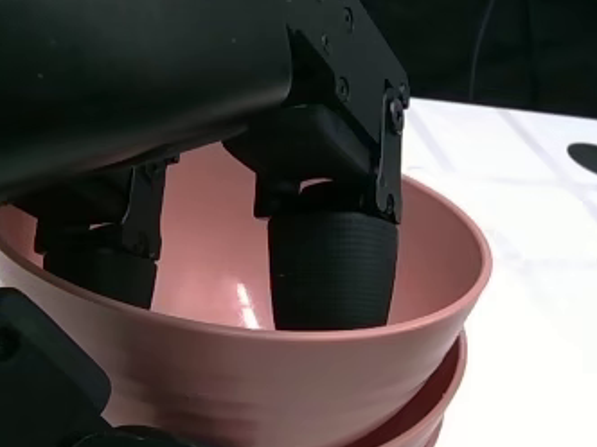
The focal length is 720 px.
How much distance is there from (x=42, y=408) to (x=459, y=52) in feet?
2.767

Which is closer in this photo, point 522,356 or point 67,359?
point 67,359

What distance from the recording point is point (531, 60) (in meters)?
0.898

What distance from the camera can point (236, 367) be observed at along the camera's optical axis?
0.119 m

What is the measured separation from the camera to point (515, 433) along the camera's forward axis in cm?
28.3

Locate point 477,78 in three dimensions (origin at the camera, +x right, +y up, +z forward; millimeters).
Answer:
(220, 178, 894)

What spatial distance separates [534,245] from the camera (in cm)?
41.9

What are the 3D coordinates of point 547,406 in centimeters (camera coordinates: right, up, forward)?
(10.8, -8.0, 30.2)

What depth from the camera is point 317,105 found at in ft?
0.393

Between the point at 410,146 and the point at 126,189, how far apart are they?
0.370 meters

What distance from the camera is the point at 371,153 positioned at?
131 mm

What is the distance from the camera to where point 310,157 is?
125mm

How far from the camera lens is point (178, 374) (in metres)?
0.123

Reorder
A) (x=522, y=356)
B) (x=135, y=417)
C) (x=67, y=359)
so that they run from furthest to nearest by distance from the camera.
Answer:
(x=522, y=356)
(x=135, y=417)
(x=67, y=359)

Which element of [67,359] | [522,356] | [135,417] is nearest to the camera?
[67,359]

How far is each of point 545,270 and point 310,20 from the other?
32.5 cm

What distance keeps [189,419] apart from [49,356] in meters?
0.045

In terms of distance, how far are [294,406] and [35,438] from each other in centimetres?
5.1

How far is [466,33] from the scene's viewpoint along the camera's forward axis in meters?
0.861

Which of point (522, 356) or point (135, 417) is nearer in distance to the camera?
point (135, 417)

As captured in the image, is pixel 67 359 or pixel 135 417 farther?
pixel 135 417

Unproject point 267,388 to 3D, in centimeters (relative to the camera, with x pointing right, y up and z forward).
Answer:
(-0.5, -2.9, 12.3)

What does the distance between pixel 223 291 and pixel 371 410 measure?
10.3cm
